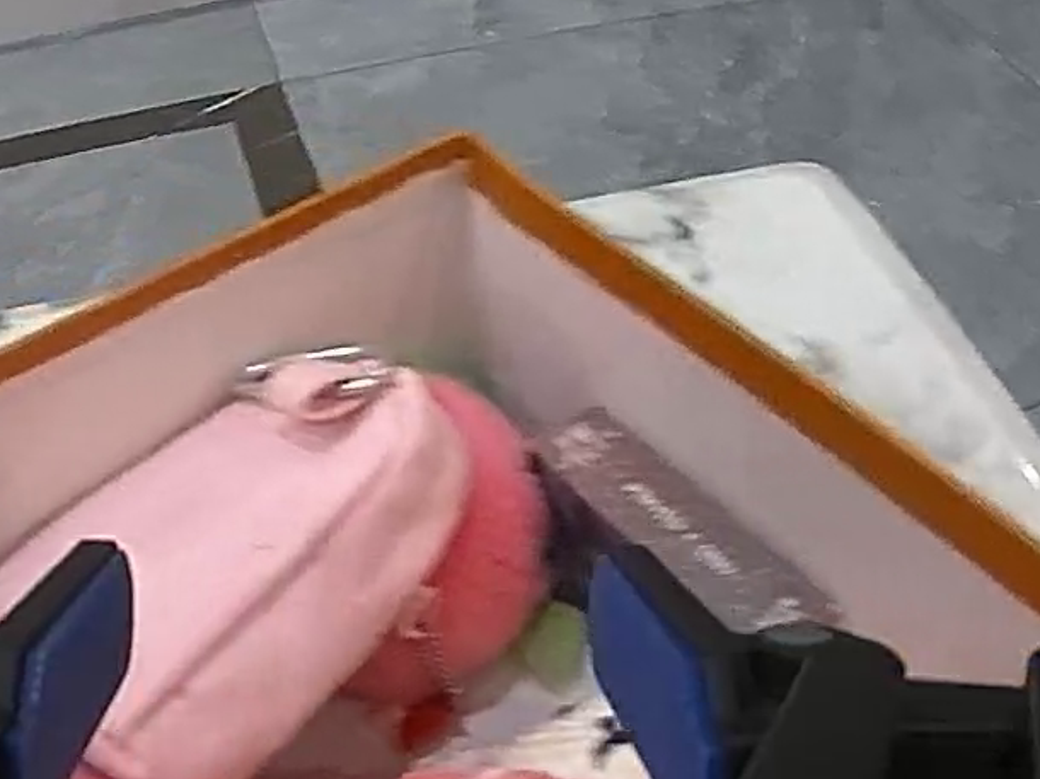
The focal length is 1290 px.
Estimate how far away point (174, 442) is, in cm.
31.4
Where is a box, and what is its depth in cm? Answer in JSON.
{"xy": [440, 263], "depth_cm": 34.8}
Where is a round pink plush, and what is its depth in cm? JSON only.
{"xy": [488, 585], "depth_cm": 30.8}
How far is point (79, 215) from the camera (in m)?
1.184
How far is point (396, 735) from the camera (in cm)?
31.3
